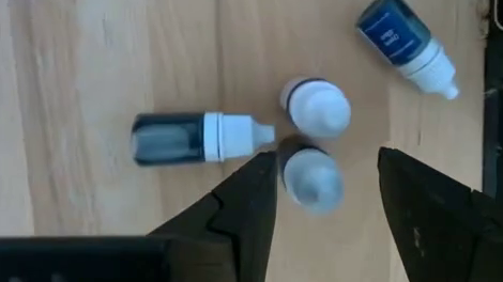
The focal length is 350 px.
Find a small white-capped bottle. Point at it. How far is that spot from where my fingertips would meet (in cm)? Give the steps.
Where the fingertips would meet: pixel (325, 158), depth ≈ 11.0 cm
Small white-capped bottle: pixel (316, 104), depth ≈ 10.0 cm
Forward = object depth − fingertip depth = 10.0 − 11.0 = -1.0 cm
Right of the fingertips ≈ -0.4 cm
Down from the fingertips ≈ -1.7 cm
Straight-line distance = √(forward² + right² + down²) = √((-1.0)² + (-0.4)² + (-1.7)²) = 2.0 cm
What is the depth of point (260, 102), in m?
0.136
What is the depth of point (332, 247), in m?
0.147
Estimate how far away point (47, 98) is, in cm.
12.4
